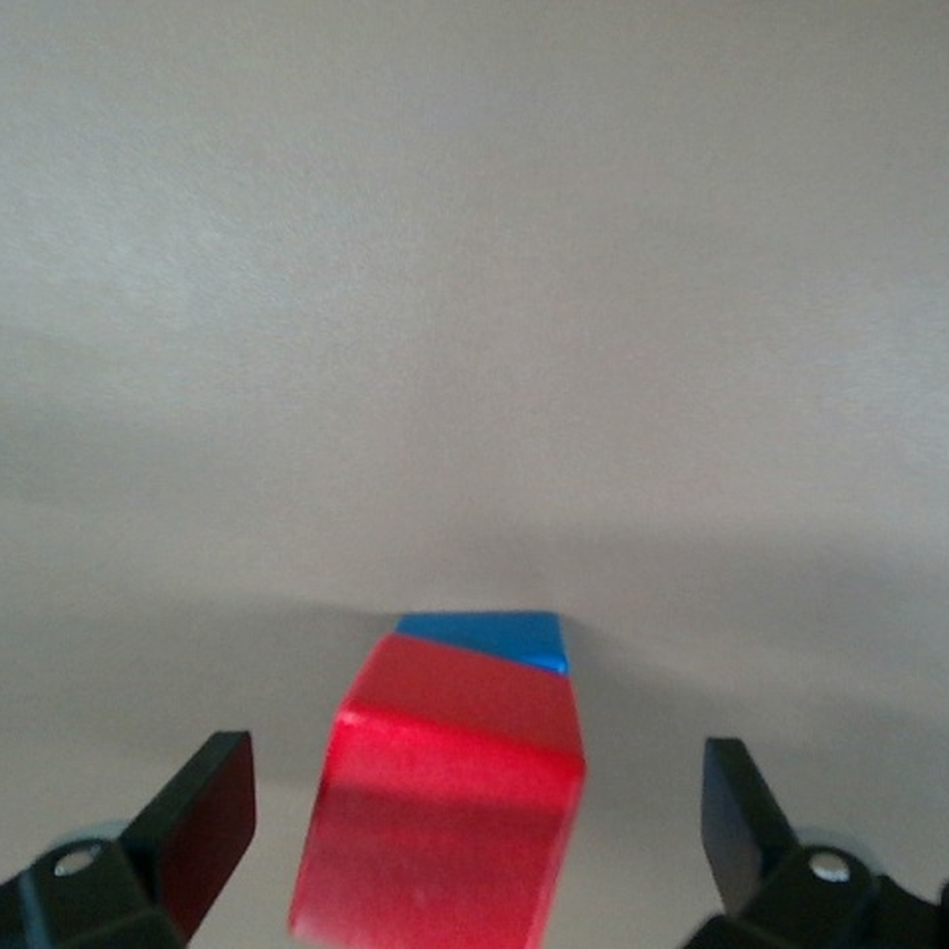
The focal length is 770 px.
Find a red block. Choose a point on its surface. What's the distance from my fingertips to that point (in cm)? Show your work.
Where the fingertips would meet: at (486, 756), depth ≈ 16.4 cm
Red block: at (455, 762), depth ≈ 14.5 cm
Forward = object depth - fingertip depth = 14.5 - 16.4 = -1.9 cm
Right of the fingertips ≈ -0.5 cm
Down from the fingertips ≈ -0.6 cm
Total distance = √(forward² + right² + down²) = √((-1.9)² + (-0.5)² + (-0.6)²) = 2.1 cm
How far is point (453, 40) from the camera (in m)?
0.225
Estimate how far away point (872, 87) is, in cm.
23.0
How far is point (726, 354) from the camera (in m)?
0.235
